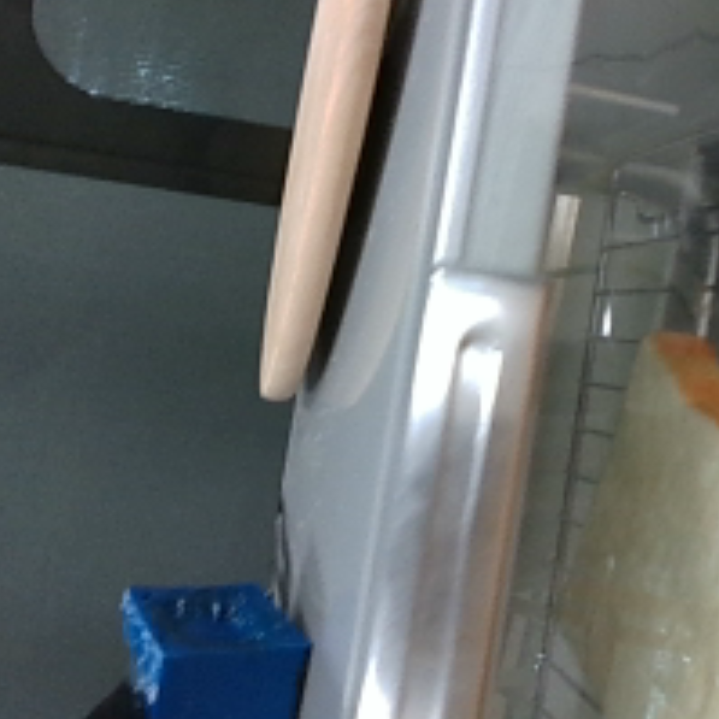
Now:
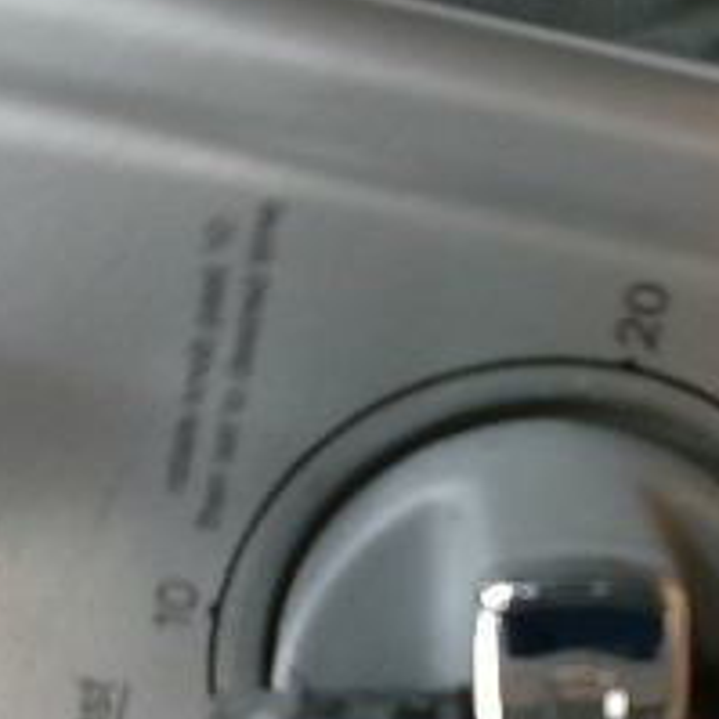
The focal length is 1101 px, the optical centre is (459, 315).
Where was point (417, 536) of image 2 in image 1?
out of view
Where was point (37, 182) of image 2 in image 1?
out of view
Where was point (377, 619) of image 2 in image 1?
out of view
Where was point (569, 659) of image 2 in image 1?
out of view
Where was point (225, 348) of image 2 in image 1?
out of view
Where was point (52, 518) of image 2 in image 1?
out of view
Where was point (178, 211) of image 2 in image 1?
out of view
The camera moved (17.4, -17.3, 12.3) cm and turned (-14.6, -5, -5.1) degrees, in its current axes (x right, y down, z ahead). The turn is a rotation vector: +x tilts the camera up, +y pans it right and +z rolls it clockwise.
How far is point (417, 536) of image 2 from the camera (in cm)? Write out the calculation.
Same point in image 1: out of view, so can't triangulate
Depth by eye ≈ 6.8 cm
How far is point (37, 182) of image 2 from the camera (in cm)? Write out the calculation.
Same point in image 1: out of view, so can't triangulate
Depth by eye ≈ 6.4 cm
